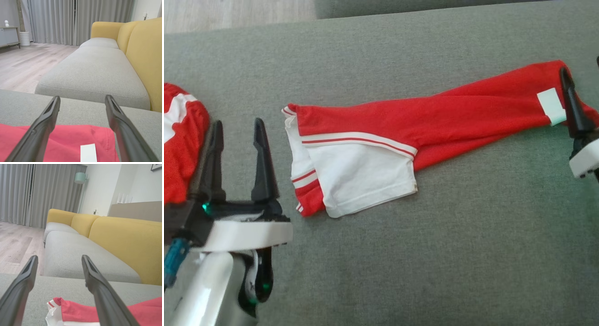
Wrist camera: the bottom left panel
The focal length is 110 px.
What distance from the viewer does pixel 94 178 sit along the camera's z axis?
8.943 ft

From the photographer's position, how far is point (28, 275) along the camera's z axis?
2.80 inches

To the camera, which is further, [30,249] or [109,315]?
[30,249]

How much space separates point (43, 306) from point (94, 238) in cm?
133.8

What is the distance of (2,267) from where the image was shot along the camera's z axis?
90.2 cm

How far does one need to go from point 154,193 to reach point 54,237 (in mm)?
1358

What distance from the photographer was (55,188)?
326.9cm

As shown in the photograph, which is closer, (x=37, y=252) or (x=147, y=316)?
(x=147, y=316)

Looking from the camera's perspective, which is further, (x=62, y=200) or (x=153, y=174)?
(x=62, y=200)

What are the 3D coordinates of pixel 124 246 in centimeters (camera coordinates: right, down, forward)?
(34.8, 1.7, 98.0)

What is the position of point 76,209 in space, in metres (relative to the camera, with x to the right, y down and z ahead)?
(-0.152, -1.148, 3.650)

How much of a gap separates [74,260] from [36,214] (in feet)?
10.336

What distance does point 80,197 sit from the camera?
3.496 m

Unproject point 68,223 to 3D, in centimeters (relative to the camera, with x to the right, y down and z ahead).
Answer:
(-31.9, -53.4, 275.0)

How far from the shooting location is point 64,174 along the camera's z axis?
3246 millimetres

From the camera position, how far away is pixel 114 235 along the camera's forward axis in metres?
1.141

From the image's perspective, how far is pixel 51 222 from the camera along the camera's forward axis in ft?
7.730

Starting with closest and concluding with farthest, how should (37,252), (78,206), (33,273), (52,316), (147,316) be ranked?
(33,273)
(52,316)
(147,316)
(37,252)
(78,206)

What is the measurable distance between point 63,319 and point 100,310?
0.156 m

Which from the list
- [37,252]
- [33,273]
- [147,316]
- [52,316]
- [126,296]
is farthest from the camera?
[37,252]

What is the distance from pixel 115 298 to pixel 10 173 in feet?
12.840

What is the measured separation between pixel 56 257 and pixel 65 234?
67.2 cm

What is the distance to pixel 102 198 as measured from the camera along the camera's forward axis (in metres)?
2.189
